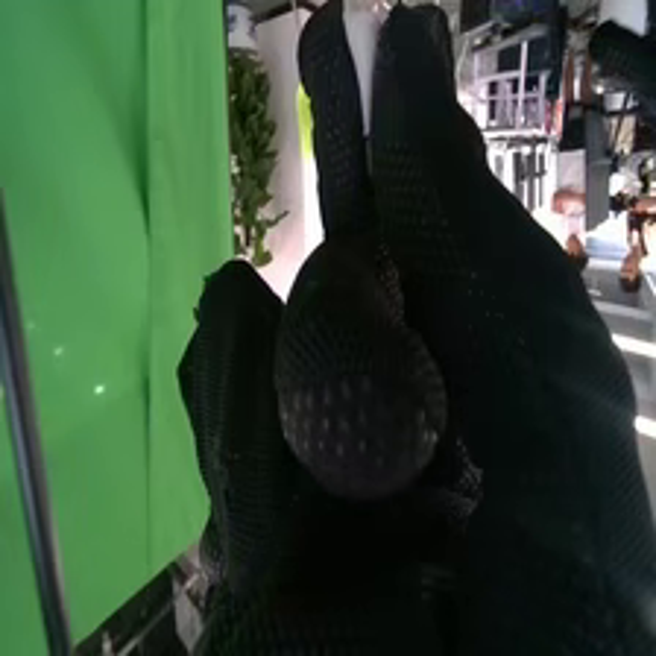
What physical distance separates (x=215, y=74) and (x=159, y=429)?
2.668 feet

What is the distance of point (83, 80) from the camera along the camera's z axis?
982mm

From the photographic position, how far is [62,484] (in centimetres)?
104.8

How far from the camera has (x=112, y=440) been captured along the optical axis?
3.847ft

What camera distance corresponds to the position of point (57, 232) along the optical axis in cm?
98.1

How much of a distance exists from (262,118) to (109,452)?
228.2cm

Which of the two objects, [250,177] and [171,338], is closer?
[171,338]

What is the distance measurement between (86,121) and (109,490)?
70.5 centimetres

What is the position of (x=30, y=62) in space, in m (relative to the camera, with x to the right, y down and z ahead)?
(-0.803, -0.395, 0.879)

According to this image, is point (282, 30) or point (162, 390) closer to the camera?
point (162, 390)

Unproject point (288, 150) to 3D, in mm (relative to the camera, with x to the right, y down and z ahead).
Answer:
(-394, -905, 3039)

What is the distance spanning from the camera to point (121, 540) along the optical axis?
1.21m

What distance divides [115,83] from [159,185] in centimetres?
21.8

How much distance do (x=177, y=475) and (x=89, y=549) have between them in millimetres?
320

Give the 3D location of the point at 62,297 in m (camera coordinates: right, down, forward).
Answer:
(-0.828, -0.049, 1.011)

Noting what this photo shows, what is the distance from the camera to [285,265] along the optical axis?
3203 mm

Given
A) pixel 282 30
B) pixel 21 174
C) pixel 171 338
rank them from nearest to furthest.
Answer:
pixel 21 174, pixel 171 338, pixel 282 30

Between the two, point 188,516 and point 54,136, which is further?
point 188,516

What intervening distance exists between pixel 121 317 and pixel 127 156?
0.31 m

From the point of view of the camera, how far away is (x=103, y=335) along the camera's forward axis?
1114 millimetres

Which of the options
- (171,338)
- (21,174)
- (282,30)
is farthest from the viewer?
(282,30)

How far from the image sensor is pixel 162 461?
1.31 metres

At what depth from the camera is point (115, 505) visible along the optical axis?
1191mm
